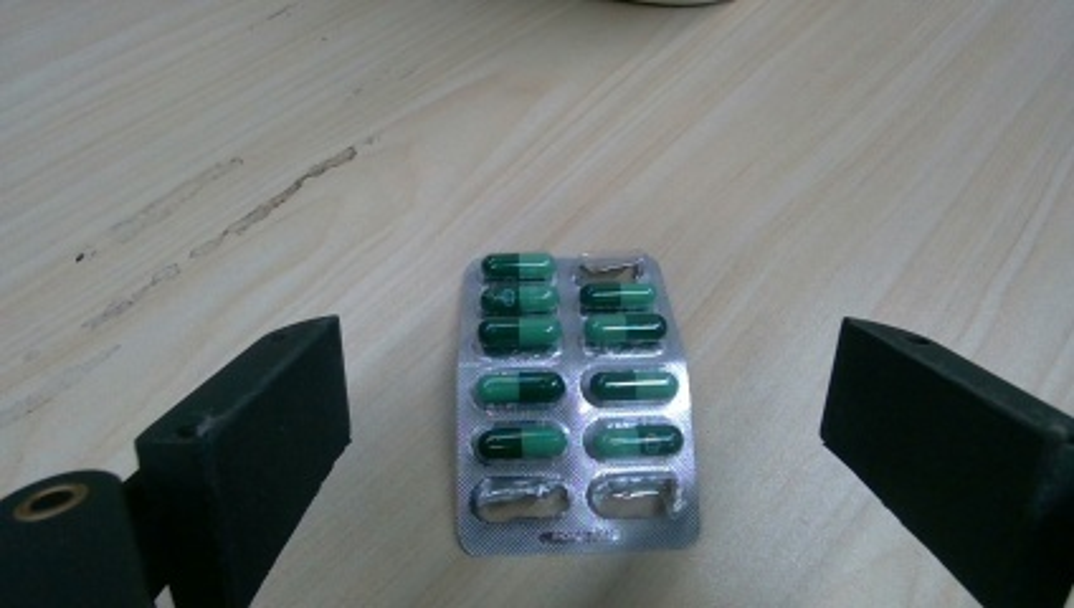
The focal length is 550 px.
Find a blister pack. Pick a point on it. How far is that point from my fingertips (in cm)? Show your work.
Where the fingertips would meet: pixel (584, 340), depth ≈ 11.4 cm
Blister pack: pixel (576, 485), depth ≈ 13.4 cm
Ahead = object depth - fingertip depth = 13.4 - 11.4 = 2.0 cm
Right of the fingertips ≈ 0.0 cm
Down from the fingertips ≈ 3.7 cm
Straight-line distance = √(ahead² + right² + down²) = √(2.0² + 0.0² + 3.7²) = 4.2 cm
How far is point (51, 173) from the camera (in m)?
0.179
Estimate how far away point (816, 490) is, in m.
0.139
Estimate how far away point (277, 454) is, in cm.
7.5
